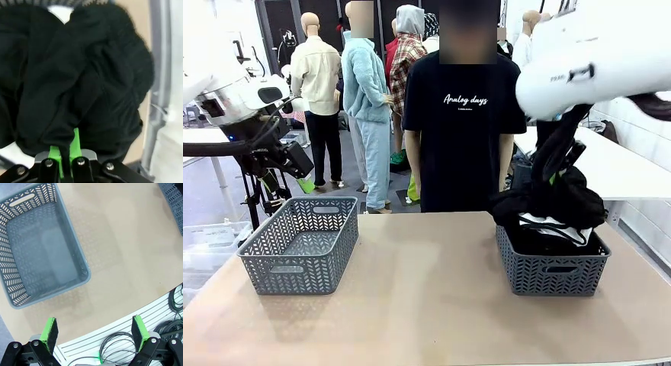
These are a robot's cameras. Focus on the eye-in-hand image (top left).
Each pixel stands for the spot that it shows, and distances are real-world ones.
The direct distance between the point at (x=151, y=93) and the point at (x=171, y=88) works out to 0.2 m.
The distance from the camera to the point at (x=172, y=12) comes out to 1.5 m.
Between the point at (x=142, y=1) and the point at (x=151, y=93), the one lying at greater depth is the point at (x=151, y=93).
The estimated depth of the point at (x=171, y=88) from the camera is 1.6 m.
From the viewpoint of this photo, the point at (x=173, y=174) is 1.6 m away.
